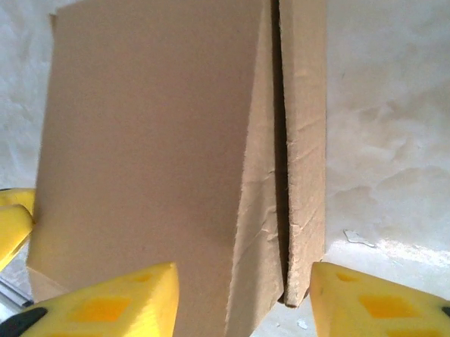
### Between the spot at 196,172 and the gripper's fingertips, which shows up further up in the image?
In the image, the spot at 196,172 appears further up.

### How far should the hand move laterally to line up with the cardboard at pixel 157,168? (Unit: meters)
Looks like 0.037 m left.

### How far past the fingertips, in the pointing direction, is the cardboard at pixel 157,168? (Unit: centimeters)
About 4.6 cm, forward only.

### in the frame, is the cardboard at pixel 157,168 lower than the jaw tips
No.

